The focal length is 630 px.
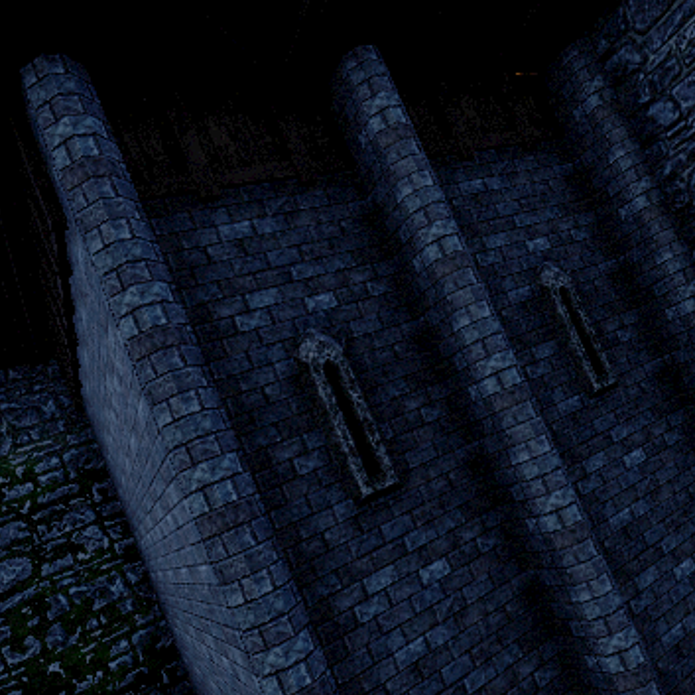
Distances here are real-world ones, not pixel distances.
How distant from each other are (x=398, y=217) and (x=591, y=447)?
141 inches

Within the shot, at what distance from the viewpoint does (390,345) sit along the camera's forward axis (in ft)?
22.4

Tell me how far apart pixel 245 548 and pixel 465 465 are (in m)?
2.75

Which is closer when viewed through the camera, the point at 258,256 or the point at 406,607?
the point at 406,607

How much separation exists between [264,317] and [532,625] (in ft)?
13.9

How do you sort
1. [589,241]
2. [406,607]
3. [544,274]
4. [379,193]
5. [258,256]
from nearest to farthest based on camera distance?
[406,607]
[258,256]
[379,193]
[544,274]
[589,241]

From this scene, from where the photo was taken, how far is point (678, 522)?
740 cm

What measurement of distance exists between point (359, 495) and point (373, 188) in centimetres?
338

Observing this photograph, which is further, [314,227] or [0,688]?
[0,688]

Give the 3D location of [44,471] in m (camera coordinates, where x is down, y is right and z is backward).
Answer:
(2.27, -5.34, -11.98)

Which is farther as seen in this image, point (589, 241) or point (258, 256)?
point (589, 241)

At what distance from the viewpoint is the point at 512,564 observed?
6467 mm

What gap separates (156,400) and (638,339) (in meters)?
6.24

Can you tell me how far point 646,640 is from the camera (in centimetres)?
670

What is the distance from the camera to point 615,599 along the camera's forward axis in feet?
19.0

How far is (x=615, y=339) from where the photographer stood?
8.00 meters

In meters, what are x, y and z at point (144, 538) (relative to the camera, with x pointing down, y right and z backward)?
(2.92, -3.01, -9.85)

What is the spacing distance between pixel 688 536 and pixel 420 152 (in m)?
5.71

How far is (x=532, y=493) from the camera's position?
19.9 feet

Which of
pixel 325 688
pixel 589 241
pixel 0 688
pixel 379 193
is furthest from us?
pixel 0 688

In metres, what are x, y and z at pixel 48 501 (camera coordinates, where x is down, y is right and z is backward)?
(2.78, -5.23, -11.84)

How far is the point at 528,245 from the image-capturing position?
7.99 metres

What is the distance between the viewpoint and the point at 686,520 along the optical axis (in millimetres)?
7457
